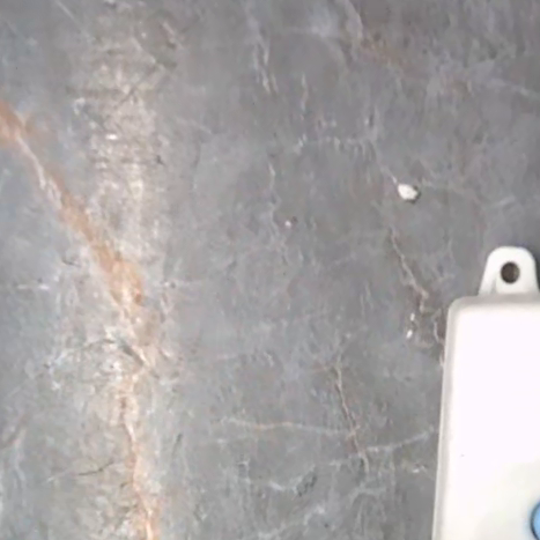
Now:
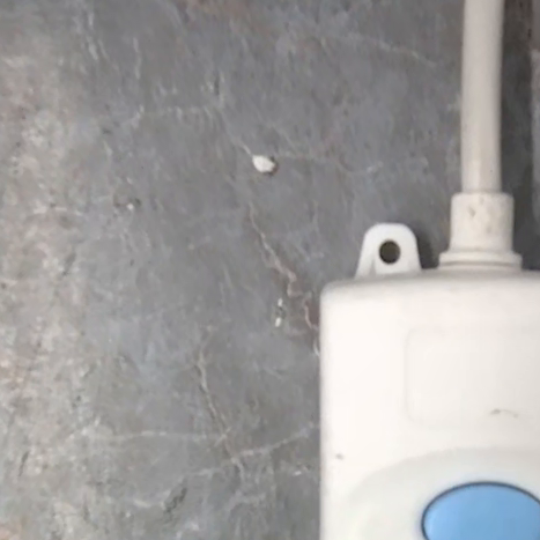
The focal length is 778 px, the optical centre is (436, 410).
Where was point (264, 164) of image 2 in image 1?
[408, 192]
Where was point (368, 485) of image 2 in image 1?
[483, 483]
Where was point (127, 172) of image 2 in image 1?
[287, 193]
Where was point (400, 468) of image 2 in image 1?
[514, 470]
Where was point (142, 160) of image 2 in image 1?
[301, 182]
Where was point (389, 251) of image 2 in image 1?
[509, 272]
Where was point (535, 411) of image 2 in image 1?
out of view
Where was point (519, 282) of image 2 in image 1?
out of view
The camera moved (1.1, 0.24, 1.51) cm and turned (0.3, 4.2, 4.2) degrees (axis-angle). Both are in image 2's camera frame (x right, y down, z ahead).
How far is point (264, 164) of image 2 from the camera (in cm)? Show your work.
In image 1: (408, 192)
Lens distortion: small, but non-square pixels can throw off triangulation
Depth ≈ 14.0 cm
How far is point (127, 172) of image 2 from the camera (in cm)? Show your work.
In image 1: (287, 193)
Lens distortion: small, but non-square pixels can throw off triangulation
Depth ≈ 13.9 cm
